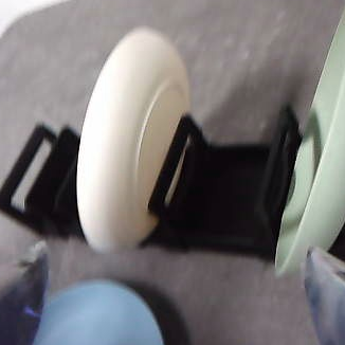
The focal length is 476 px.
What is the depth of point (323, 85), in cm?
39.7
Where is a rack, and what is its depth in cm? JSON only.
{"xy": [223, 197], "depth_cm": 46.7}
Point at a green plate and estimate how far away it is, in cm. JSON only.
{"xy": [340, 128], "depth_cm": 23.6}
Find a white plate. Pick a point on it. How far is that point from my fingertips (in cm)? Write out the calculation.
Where the fingertips would meet: pixel (177, 260), depth ≈ 13.4 cm
White plate: pixel (127, 143), depth ≈ 34.6 cm
Forward = object depth - fingertip depth = 34.6 - 13.4 = 21.2 cm
Right of the fingertips ≈ -3.7 cm
Down from the fingertips ≈ -4.4 cm
Total distance = √(forward² + right² + down²) = √(21.2² + (-3.7)² + (-4.4)²) = 22.0 cm
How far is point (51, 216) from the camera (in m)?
0.539
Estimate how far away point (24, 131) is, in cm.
76.1
